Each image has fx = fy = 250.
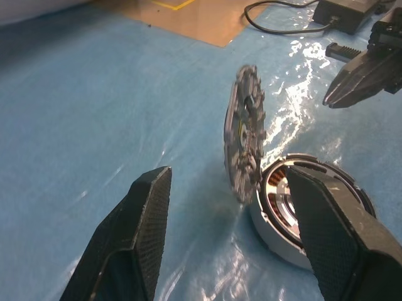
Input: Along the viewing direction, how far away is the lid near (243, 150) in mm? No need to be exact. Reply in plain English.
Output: Close to 167 mm.
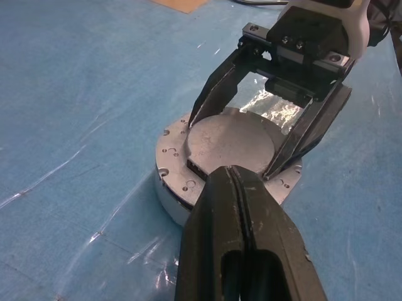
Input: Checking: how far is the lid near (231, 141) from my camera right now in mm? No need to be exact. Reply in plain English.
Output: The depth is 158 mm.
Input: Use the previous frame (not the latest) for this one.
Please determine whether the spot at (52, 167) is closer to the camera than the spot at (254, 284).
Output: No.
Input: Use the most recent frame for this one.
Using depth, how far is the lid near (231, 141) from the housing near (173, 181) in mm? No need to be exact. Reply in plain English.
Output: 45 mm or so.
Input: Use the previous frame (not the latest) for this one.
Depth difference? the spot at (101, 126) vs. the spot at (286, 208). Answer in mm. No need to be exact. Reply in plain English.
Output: By about 75 mm.
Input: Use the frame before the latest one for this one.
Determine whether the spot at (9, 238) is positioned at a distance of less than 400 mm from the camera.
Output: Yes.
